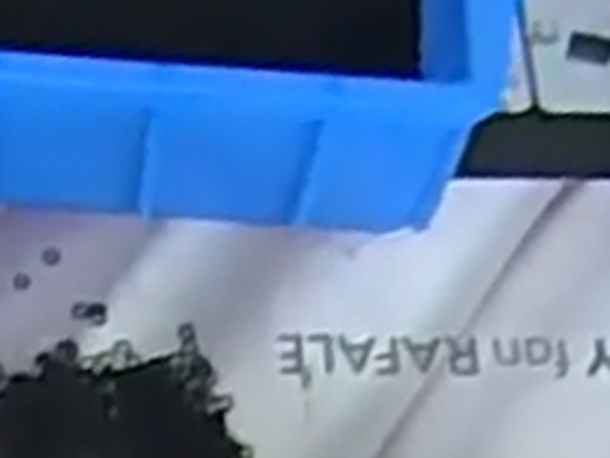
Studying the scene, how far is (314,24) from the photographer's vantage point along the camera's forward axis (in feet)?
1.156

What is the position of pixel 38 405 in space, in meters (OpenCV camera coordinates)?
(-0.047, 0.031, 0.323)

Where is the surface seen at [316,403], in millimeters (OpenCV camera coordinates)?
(2, 31, 331)

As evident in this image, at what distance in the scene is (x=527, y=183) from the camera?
36.1cm

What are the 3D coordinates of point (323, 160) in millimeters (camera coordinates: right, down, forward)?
(3, -12, 316)

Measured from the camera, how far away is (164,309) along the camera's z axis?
33.6 cm

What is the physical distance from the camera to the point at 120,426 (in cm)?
32.3

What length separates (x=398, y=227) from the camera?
0.344 meters

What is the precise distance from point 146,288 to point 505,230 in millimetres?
70

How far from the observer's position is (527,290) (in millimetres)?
349

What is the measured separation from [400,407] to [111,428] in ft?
0.171

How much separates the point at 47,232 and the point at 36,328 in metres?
0.020

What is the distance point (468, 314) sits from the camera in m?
0.345

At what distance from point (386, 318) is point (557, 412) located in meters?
0.034

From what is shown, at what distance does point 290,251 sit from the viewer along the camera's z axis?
1.136 feet

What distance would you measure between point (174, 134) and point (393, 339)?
5.9cm

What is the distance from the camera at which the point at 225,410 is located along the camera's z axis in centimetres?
32.8
